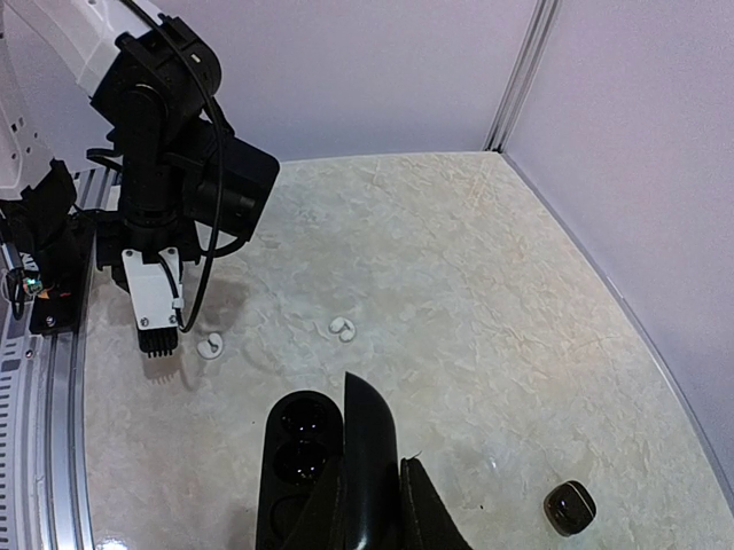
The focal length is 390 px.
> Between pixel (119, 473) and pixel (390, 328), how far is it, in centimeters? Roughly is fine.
Approx. 32 cm
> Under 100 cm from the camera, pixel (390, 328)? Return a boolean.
True
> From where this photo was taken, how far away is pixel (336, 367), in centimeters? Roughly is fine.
Approx. 39 cm
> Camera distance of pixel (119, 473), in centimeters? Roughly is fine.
Approx. 27 cm
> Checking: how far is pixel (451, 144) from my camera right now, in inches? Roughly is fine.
Approx. 30 in
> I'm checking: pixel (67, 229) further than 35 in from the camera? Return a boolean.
False
